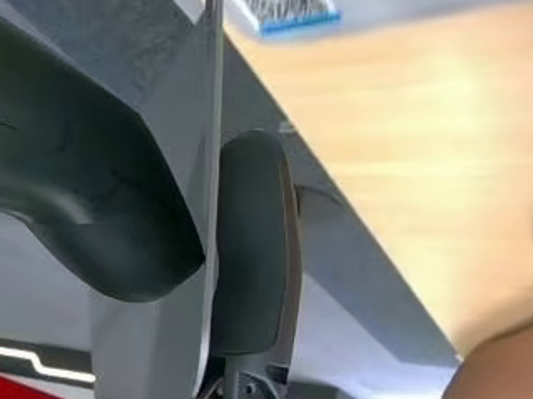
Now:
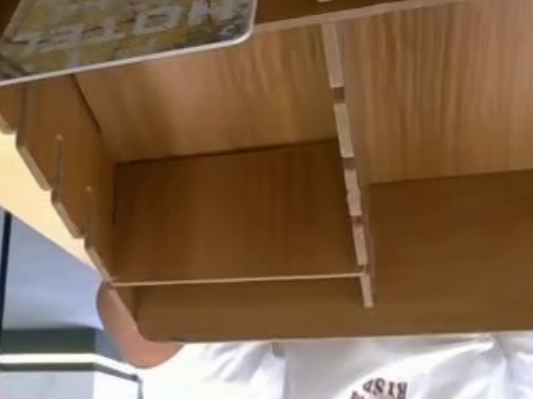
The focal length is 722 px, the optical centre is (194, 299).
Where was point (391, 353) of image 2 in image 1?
out of view
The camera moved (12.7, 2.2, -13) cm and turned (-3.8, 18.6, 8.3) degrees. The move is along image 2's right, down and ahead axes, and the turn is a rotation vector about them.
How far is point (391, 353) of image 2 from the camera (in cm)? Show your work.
Match in image 1: out of view, so can't triangulate
Depth ≈ 96.2 cm
